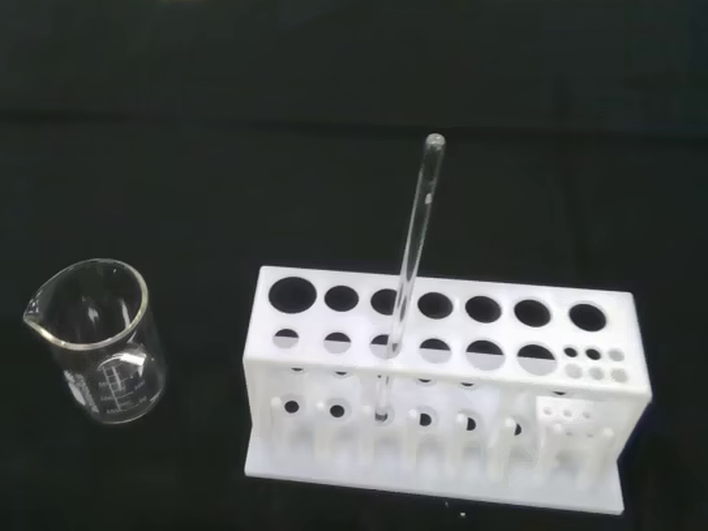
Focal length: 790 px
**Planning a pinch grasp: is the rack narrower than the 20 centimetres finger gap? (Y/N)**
Y

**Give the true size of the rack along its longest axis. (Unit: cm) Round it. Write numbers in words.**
twenty-three centimetres

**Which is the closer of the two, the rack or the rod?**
the rod

